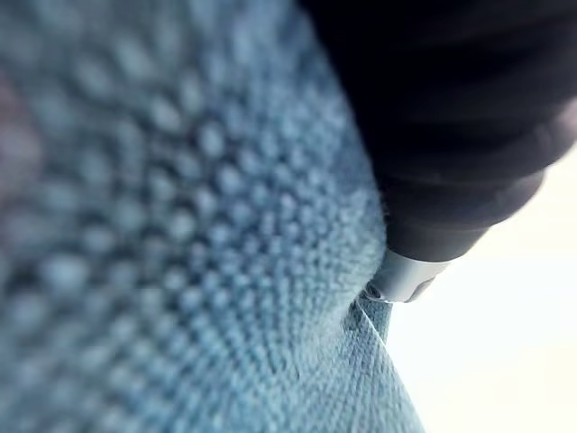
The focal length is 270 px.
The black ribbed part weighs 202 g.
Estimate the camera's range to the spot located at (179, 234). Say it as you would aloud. Four centimetres
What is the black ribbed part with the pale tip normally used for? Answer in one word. Gripping
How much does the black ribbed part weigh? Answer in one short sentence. It weighs 202 g.
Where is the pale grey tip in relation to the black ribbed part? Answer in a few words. At its lower end
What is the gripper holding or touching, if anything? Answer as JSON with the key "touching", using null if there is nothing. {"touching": "blue knitted fabric"}
